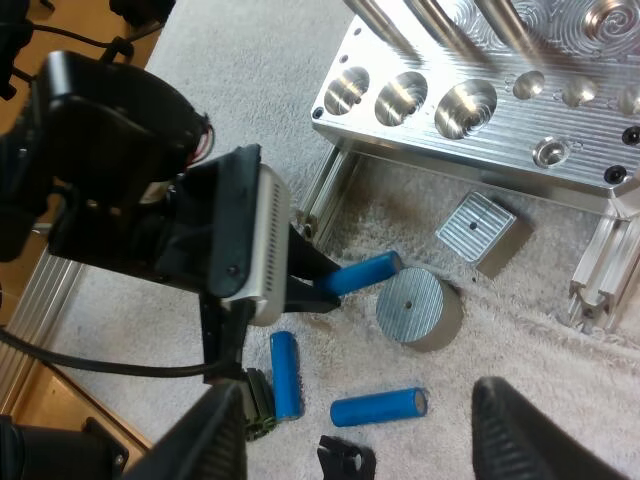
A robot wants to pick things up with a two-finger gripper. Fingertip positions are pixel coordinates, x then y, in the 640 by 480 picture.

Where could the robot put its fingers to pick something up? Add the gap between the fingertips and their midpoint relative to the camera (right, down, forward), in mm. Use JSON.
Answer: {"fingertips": [[437, 222], [537, 270]], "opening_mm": 79, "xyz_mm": [101, -4, 393]}

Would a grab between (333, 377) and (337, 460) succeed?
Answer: No

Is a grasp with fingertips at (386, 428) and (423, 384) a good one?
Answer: No

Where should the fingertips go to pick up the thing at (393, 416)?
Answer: [[378, 380], [382, 440]]

